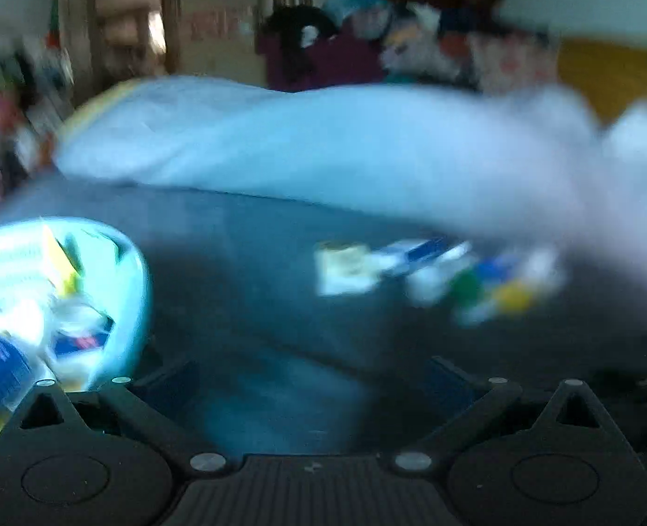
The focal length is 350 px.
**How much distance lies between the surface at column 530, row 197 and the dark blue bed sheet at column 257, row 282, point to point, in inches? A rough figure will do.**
about 17 inches

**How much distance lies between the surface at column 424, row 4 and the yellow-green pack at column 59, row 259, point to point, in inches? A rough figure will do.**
about 76 inches

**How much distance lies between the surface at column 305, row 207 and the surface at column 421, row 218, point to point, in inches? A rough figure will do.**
about 7 inches

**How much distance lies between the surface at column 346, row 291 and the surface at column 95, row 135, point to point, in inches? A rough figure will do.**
about 33 inches

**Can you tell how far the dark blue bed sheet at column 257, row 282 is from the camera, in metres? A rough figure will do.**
about 0.37 metres

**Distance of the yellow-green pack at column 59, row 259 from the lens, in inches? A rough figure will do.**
about 10 inches

